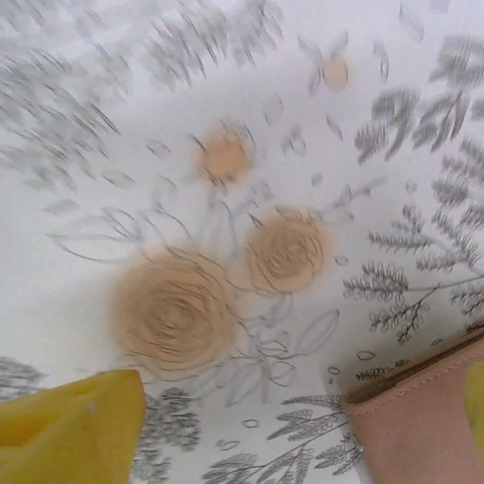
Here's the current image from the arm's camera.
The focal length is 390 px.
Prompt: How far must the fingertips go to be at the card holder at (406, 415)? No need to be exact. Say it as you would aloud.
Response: Sixty-two millimetres

